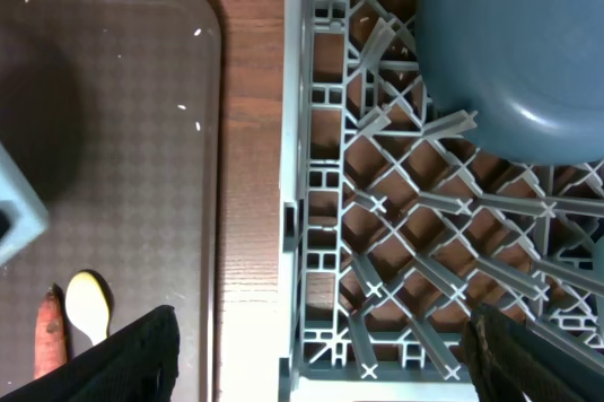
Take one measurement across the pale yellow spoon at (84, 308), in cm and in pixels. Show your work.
Actual size ≈ 3.5 cm
Endpoints: (67, 316), (105, 301)
Apparent size = sqrt((105 - 67)^2 + (316 - 301)^2) = 41 px
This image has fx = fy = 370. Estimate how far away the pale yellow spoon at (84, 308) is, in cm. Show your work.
Depth = focal length * actual size / apparent size = 370 * 3.5 / 41 = 31.6 cm
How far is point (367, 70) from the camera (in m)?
0.290
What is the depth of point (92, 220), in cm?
30.8
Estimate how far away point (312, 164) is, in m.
0.294
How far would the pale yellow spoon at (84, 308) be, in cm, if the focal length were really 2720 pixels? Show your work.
Depth = focal length * actual size / apparent size = 2720 * 3.5 / 41 = 232.2 cm
